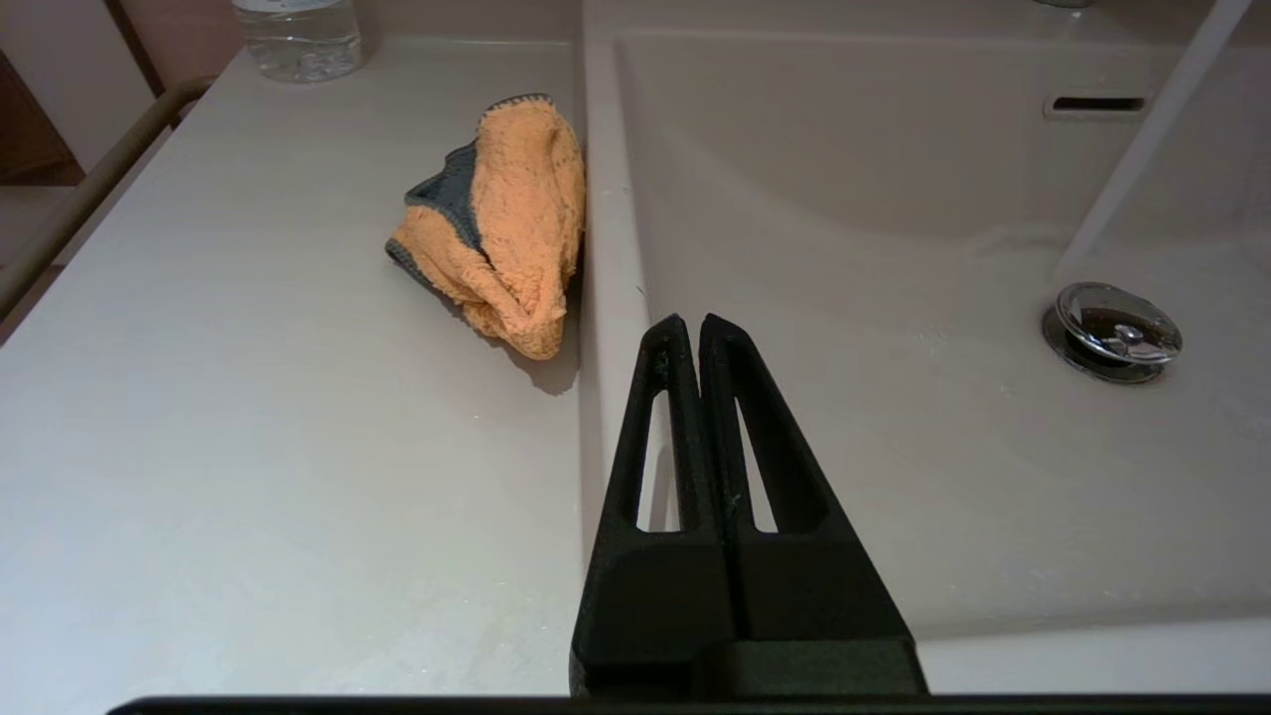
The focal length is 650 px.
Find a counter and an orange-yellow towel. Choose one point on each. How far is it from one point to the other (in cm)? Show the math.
Counter: at (249, 398), depth ≈ 24.0 cm
Orange-yellow towel: at (506, 218), depth ≈ 22.1 cm
Difference across the image ≈ 11.9 cm
Depth difference = 24.0 − 22.1 = 1.9 cm
Distance = √(difference across the image² + depth difference²) = √(11.9² + 1.9²) = 12.1 cm
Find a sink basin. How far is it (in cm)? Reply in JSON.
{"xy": [894, 417], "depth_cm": 29.9}
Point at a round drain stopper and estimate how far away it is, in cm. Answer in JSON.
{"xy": [1112, 327], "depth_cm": 33.0}
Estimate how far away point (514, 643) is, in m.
0.185
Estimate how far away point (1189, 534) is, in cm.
26.4
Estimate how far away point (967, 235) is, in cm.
40.7
